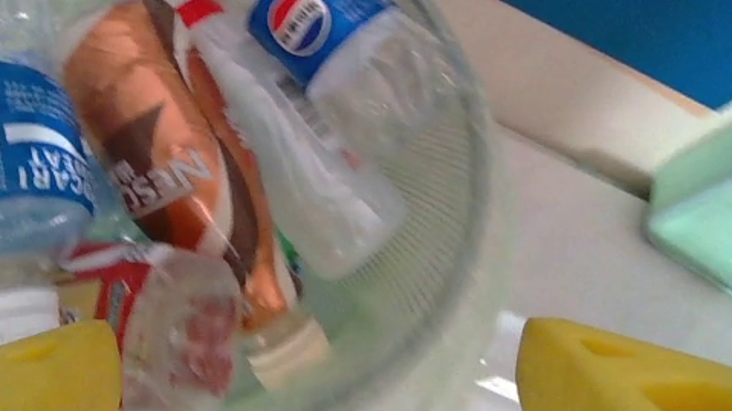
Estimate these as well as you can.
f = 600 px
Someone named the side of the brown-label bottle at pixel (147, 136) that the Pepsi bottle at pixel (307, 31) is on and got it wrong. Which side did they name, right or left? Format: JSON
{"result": "left"}
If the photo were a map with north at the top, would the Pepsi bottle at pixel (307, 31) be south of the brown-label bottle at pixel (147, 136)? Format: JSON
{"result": "no"}
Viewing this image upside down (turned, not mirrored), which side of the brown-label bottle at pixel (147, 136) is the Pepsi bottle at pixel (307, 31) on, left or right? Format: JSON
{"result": "left"}
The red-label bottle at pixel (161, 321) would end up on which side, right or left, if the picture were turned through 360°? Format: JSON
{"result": "left"}
